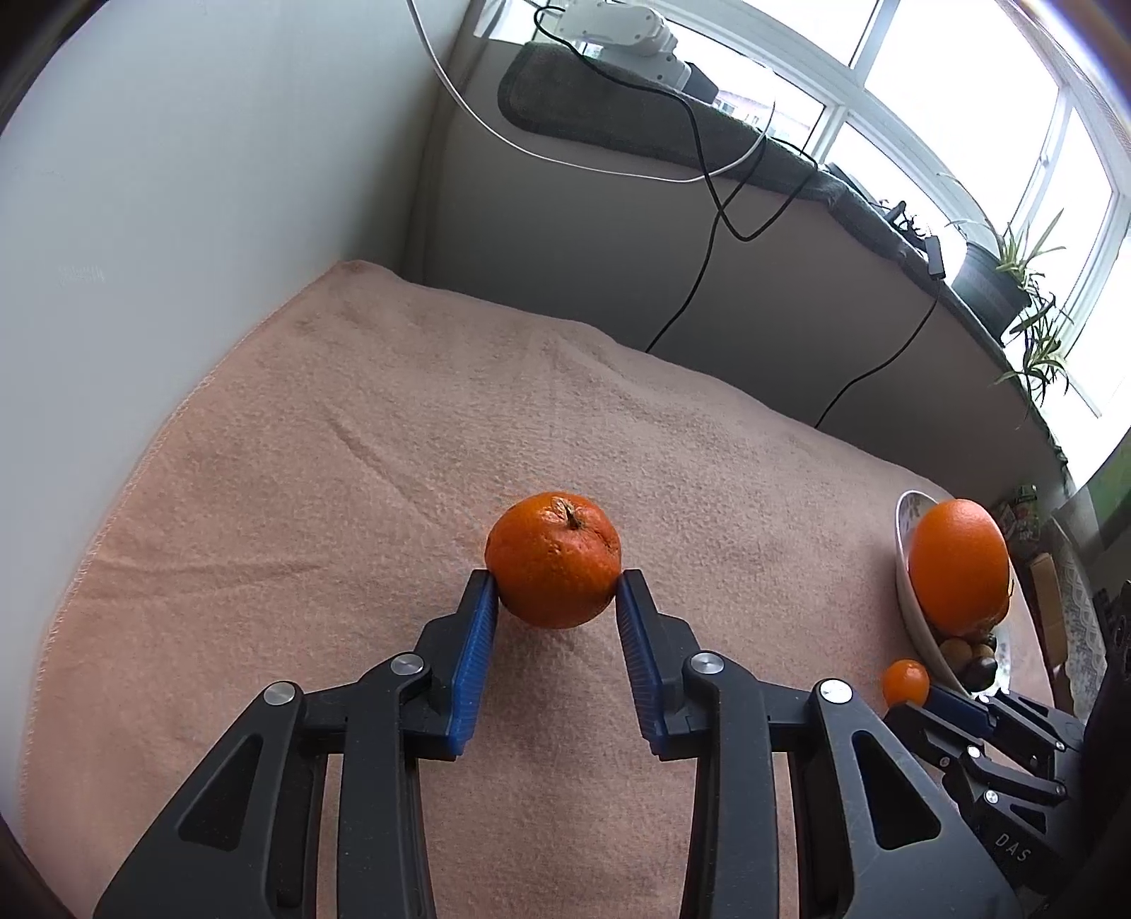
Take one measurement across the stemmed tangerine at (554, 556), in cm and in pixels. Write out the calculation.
Actual size ~ 3.9 cm
Edge pixels: (529, 497), (584, 623)
Size in the image = sqrt((584 - 529)**2 + (623 - 497)**2) = 137 px
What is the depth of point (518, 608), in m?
0.116
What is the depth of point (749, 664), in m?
0.154
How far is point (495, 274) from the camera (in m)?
0.390
